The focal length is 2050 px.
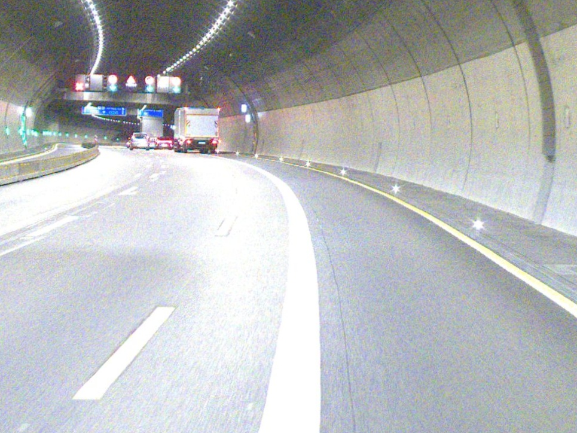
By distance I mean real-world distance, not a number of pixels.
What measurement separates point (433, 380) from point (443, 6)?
34.5m

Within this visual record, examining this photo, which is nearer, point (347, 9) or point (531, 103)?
point (531, 103)

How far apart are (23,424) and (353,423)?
1676 mm

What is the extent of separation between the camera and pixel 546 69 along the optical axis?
35319 millimetres

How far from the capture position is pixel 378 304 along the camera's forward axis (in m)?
17.6

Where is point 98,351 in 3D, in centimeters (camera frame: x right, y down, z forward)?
(-127, 90, 1379)

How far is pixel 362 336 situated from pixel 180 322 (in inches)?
67.2

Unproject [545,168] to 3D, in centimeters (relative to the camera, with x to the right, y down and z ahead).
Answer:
(455, -83, 3607)

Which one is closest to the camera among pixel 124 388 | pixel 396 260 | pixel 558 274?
pixel 124 388

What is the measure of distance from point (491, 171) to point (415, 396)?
3366 centimetres

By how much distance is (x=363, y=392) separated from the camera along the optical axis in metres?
11.7

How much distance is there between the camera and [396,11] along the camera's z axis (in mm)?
57313

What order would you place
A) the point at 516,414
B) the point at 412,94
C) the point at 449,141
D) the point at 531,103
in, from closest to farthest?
1. the point at 516,414
2. the point at 531,103
3. the point at 449,141
4. the point at 412,94

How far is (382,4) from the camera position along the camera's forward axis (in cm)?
5951

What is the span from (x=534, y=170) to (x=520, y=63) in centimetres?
244

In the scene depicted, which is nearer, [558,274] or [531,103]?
[558,274]

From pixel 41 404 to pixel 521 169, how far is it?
28.8m

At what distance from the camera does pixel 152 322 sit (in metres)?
16.0

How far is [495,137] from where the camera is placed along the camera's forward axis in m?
45.0

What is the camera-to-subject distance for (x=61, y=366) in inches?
512

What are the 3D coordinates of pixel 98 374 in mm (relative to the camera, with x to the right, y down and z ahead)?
(-1157, 958, 12616)

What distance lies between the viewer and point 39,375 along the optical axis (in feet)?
41.1
